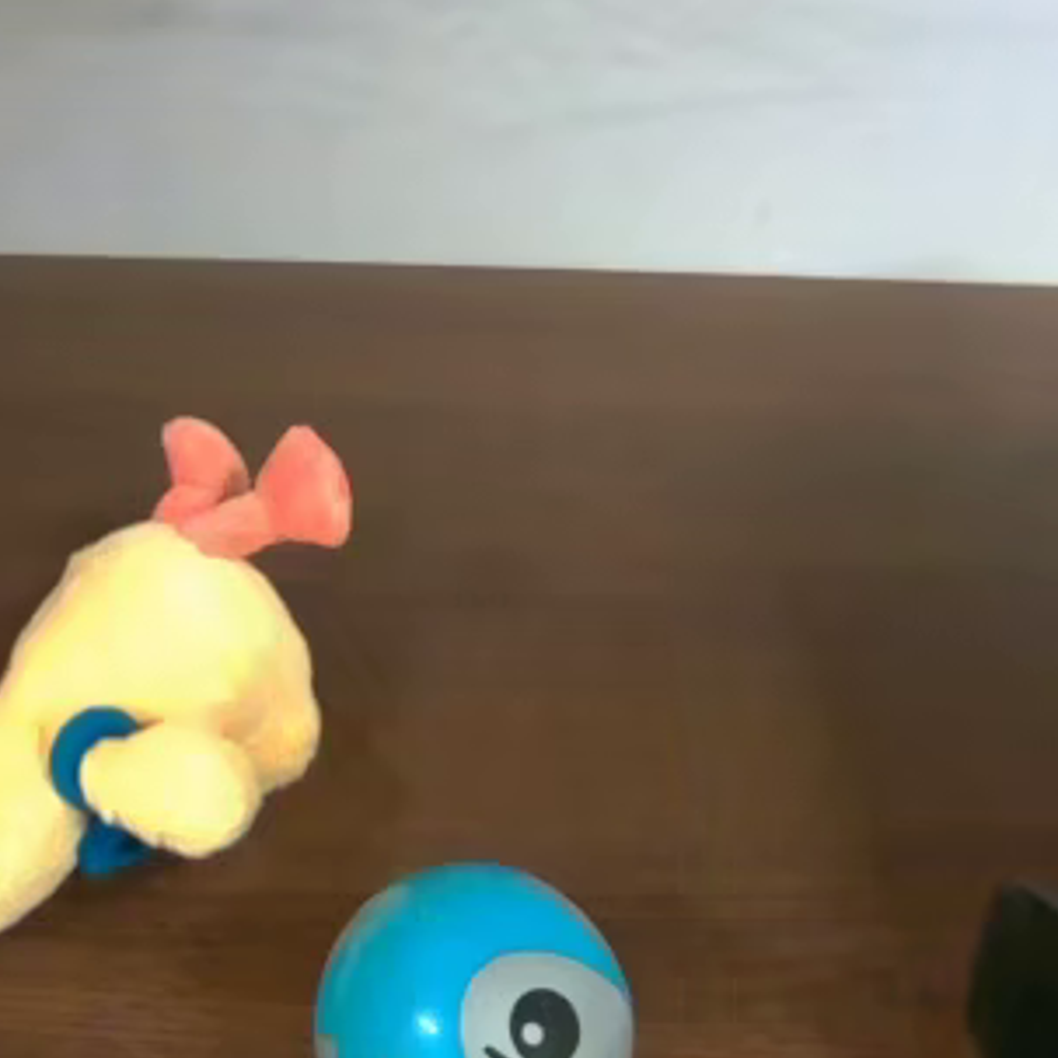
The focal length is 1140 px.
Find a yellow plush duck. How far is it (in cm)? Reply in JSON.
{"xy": [144, 724], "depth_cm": 25.9}
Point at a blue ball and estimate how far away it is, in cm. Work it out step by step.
Pixel: (469, 1031)
Opposite edges: (316, 1019), (630, 1019)
Size in pixels = 630 - 316 = 314 px
True size: about 5.5 cm
Depth = focal length * true size / size in pixels = 1140 * 5.5 / 314 = 20.0 cm
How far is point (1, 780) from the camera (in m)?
0.24
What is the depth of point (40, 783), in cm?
24.7
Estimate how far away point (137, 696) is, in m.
0.26
